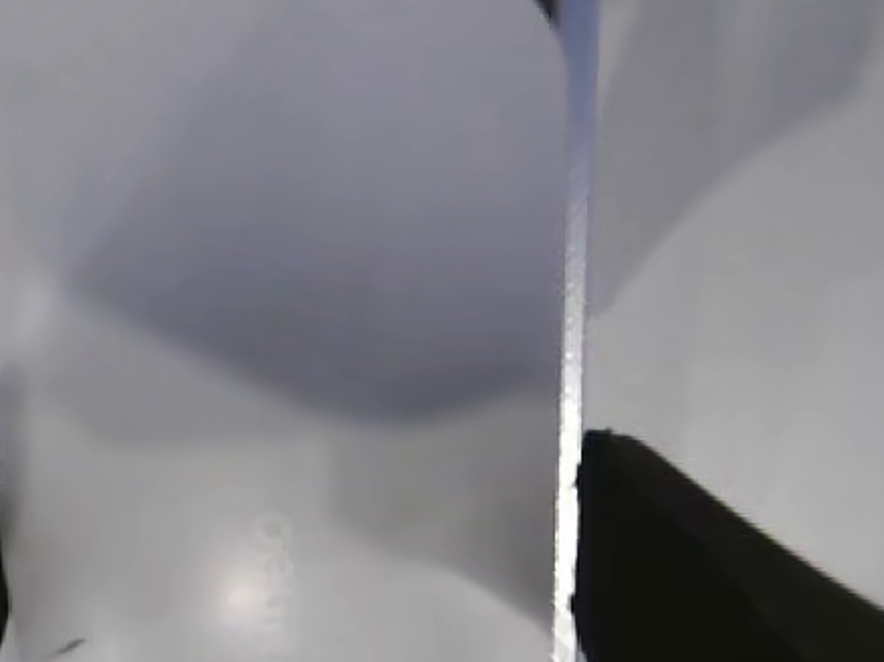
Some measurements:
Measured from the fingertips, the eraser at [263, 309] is 3.0 centimeters away.
